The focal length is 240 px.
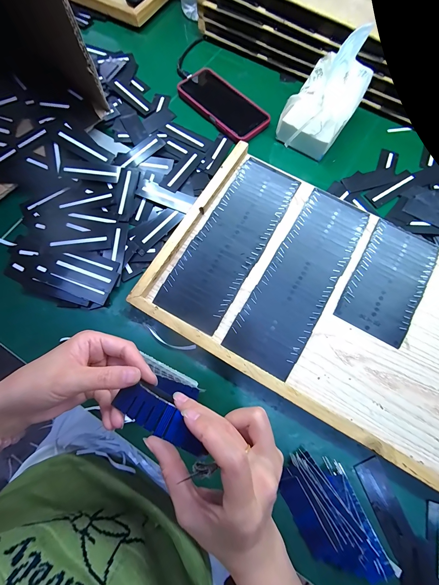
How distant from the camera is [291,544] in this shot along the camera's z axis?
26.5cm

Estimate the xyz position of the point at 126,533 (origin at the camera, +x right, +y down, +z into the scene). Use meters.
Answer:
(-0.098, 0.254, 0.258)

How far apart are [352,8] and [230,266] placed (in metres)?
0.462

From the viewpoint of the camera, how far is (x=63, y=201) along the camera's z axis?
1.218 feet

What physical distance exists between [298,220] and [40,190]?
1.281ft

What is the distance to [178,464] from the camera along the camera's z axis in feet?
0.595

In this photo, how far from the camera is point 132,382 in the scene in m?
0.198

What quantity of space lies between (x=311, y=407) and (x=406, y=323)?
0.172 metres

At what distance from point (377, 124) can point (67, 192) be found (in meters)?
0.546

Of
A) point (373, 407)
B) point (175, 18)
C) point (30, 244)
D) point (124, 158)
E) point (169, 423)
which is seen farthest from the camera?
point (175, 18)

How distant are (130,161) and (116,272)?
0.191m

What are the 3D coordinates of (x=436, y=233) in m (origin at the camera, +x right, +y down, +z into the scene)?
(0.328, -0.088, 0.369)

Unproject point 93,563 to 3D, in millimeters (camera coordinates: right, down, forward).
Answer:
(-118, 253, 228)

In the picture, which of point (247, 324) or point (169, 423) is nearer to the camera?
point (169, 423)

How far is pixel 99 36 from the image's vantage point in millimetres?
513

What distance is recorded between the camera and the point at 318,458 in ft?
0.941

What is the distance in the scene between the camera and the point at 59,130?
0.376 meters

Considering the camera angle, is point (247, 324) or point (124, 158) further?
point (124, 158)

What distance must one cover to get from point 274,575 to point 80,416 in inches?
13.70

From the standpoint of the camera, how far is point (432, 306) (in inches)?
13.15

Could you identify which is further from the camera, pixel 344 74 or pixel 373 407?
pixel 344 74

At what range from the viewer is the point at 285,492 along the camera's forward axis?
10.79 inches

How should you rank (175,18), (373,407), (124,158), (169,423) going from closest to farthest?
(169,423) < (373,407) < (124,158) < (175,18)
